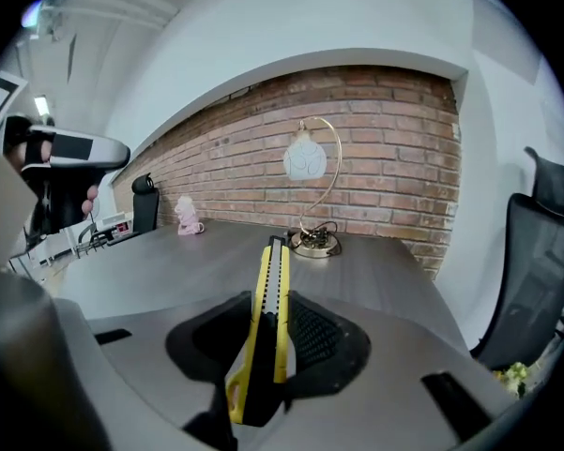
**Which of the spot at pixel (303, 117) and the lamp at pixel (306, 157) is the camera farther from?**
The spot at pixel (303, 117).

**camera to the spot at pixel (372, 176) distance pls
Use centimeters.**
46.8 centimeters.

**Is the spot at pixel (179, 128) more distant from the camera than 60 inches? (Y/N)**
N.

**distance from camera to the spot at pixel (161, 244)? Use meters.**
0.478 meters.

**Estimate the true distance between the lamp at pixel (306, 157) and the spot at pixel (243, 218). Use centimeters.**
48.8 centimeters.

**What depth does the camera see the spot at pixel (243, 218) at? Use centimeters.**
73.7 centimeters.

